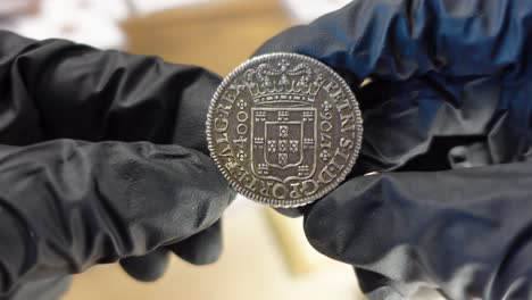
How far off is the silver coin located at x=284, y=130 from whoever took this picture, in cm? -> Around 18.1 cm.
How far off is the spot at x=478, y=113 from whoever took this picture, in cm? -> Around 19.3 cm.
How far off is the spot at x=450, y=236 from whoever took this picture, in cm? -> Around 16.6 cm.
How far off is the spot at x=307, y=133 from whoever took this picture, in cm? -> Around 18.1 cm.
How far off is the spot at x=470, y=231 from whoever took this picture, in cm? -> Around 16.6 cm.
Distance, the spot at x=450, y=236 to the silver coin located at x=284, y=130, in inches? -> 1.8 in or so.
